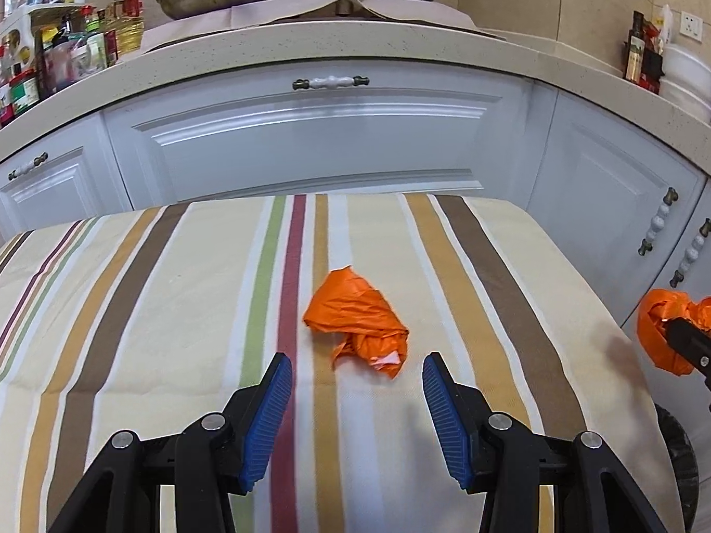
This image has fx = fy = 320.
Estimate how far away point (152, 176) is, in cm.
44.9
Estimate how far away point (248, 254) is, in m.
0.236
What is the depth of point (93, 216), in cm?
43.5
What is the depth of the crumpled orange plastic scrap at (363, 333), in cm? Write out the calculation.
True size: about 5.8 cm
Endpoints: (322, 282), (396, 375)
Size in the image = sqrt((396 - 322)^2 + (375 - 282)^2) = 119 px
Depth = focal length * true size / size in the image = 320 * 5.8 / 119 = 15.6 cm
